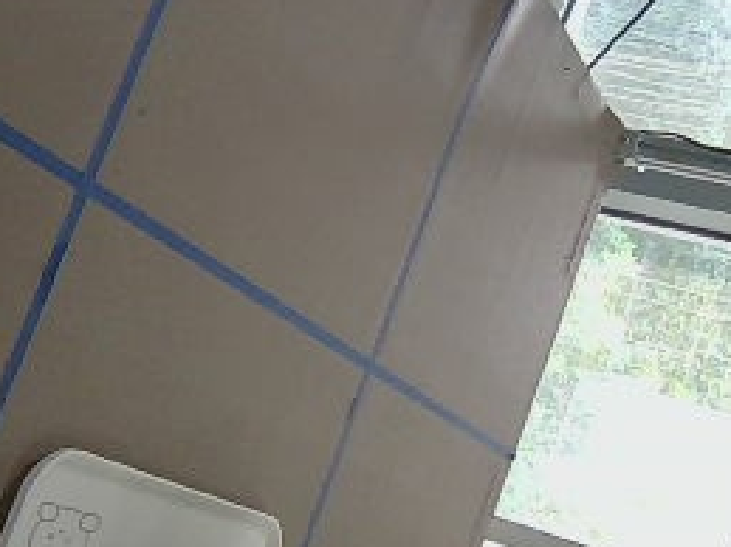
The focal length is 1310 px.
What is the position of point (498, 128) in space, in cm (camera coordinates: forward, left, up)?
(123.9, -12.5, 13.5)

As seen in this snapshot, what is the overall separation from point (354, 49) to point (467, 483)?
549 mm

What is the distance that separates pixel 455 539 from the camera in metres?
1.38

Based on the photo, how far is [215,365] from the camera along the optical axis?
0.93m

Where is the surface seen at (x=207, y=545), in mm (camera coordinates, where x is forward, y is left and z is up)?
(967, 117, -201)

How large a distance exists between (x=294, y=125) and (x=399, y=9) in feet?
0.50

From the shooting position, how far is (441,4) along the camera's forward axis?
109.3 centimetres

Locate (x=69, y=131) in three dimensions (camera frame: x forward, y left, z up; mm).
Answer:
(762, 164, 78)

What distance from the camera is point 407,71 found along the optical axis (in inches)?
42.21

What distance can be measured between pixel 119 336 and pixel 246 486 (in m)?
0.21

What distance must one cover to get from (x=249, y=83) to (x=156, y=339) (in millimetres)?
181

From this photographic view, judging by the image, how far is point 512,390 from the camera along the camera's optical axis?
1419 millimetres

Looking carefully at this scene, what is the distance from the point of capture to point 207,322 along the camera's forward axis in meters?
0.91

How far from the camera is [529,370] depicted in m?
1.44

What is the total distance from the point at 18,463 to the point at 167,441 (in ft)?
0.45

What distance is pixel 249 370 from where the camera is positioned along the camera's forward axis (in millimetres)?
970

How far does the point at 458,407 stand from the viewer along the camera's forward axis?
1.30m

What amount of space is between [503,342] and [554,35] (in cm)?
31.4
